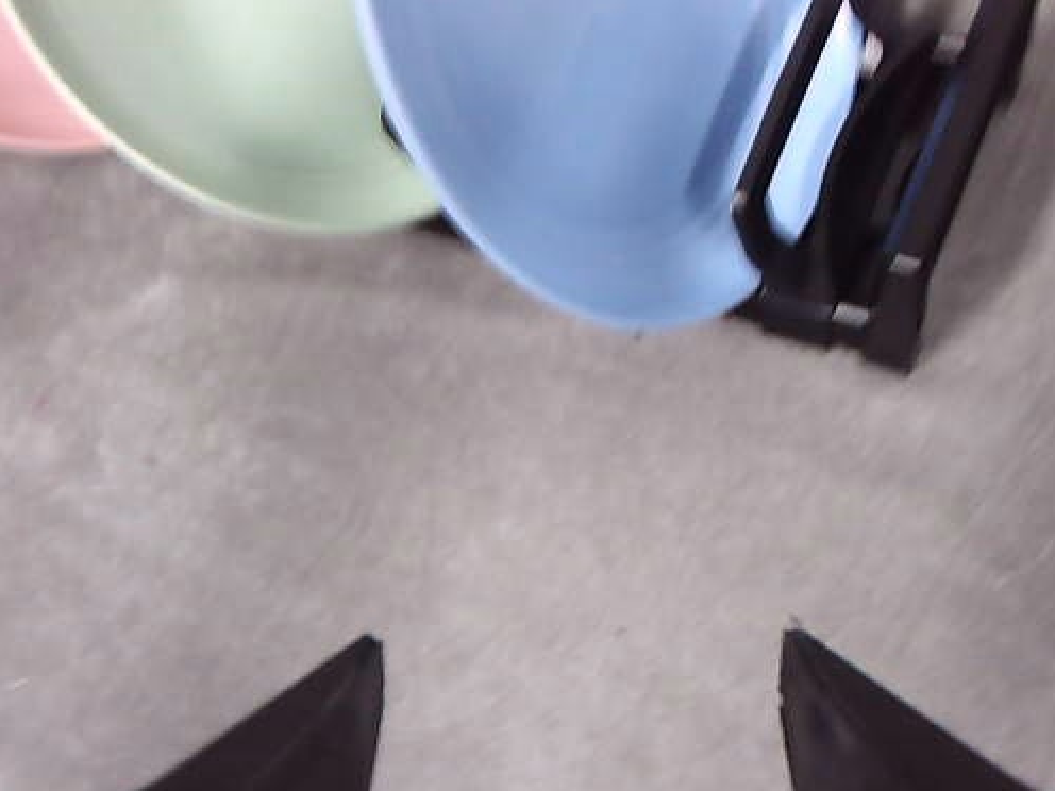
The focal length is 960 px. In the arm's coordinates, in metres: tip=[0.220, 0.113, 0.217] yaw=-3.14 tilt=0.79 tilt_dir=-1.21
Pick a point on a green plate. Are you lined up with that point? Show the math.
Green plate: at (207, 45)
Spot straight below the gripper: (784, 744)
Error right in the picture ~ -0.166 m
Error up in the picture ~ 0.223 m
Picture right, in the arm's axes = (cos(yaw), sin(yaw)) = (cos(-3.14), sin(-3.14)) = (-1.000, -0.002)
Picture up, in the arm's axes = (-sin(yaw), cos(yaw)) = (0.002, -1.000)
Move = error right * picture right + error up * picture up = -0.166 * (-1.000, -0.002) + 0.223 * (0.002, -1.000) = (0.166, -0.223) m
Target = tip + move = (0.220, 0.113) + (0.166, -0.223) = (0.386, -0.110) m
Distance to move = sqrt(0.166**2 + (-0.223)**2) = 0.278 m
Lined up (within 0.02 m)? 0.278 >= 0.02, so no
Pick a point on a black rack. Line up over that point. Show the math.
Black rack: at (849, 283)
Spot straight below the gripper: (784, 744)
Error right in the picture ~ 0.034 m
Error up in the picture ~ 0.143 m
Picture right, in the arm's axes = (cos(yaw), sin(yaw)) = (cos(-3.14), sin(-3.14)) = (-1.000, -0.002)
Picture up, in the arm's axes = (-sin(yaw), cos(yaw)) = (0.002, -1.000)
Move = error right * picture right + error up * picture up = 0.034 * (-1.000, -0.002) + 0.143 * (0.002, -1.000) = (-0.034, -0.143) m
Target = tip + move = (0.220, 0.113) + (-0.034, -0.143) = (0.186, -0.030) m
Distance to move = sqrt((-0.034)**2 + (-0.143)**2) = 0.147 m
Lined up to begin with (within 0.02 m)? 0.147 >= 0.02, so no
